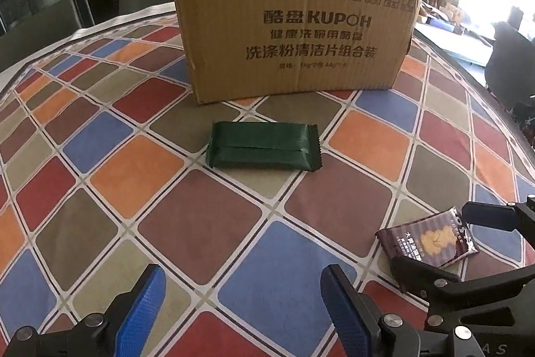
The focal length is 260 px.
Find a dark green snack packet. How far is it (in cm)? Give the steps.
Position in the image: (263, 149)
Edges: (208, 143), (320, 147)
Size in pixels = √((320 − 208)² + (147 − 143)²) = 112 px
True size ≈ 8.9 cm
Distance = focal length × true size / size in pixels = 260 × 8.9 / 112 = 20.7 cm
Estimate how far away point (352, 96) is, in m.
0.253
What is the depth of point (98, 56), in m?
0.368
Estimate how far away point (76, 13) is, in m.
0.552
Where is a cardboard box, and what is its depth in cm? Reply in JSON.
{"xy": [296, 25], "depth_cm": 18.6}
